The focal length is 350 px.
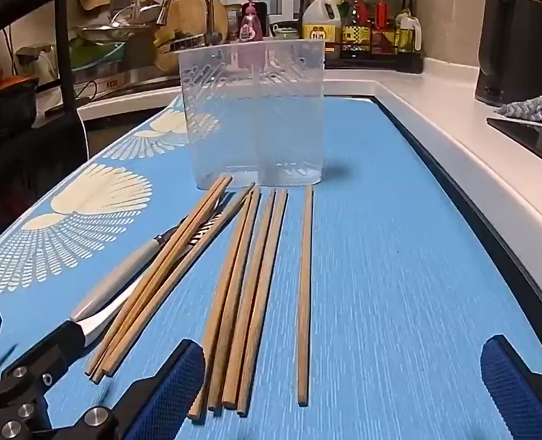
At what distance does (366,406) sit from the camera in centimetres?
14.6

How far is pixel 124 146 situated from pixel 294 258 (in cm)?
40.5

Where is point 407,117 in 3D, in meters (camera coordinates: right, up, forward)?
(0.204, 0.162, 0.496)

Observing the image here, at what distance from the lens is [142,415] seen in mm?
73

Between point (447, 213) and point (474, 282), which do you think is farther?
point (447, 213)

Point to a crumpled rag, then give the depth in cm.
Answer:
[537,110], 45.0 cm

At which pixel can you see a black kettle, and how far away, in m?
(514,44), 0.462 m

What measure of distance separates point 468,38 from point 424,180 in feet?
2.26

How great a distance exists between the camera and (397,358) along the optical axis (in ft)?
0.55

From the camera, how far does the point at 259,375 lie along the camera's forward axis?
0.554ft

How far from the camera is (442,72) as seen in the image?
0.84 m

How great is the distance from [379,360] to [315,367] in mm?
35

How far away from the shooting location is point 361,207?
0.32 m

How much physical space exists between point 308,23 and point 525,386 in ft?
4.00

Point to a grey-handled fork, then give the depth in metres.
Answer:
(116, 279), 0.239 metres

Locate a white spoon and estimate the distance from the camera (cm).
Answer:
[105,319], 20.5 cm

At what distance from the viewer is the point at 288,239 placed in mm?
280

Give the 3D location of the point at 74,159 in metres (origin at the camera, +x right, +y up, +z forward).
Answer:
(-0.573, 0.178, 0.889)

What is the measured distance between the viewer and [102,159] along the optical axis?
48.3 centimetres

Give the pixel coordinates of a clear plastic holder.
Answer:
[254, 114]

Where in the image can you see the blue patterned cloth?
(399,302)

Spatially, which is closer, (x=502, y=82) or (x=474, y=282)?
(x=474, y=282)
